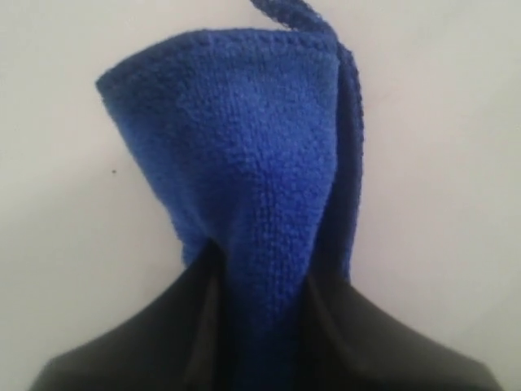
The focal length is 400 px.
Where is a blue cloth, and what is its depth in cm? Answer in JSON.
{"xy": [239, 121], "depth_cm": 9.0}
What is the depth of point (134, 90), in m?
0.092
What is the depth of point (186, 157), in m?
0.095
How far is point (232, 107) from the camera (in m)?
0.090
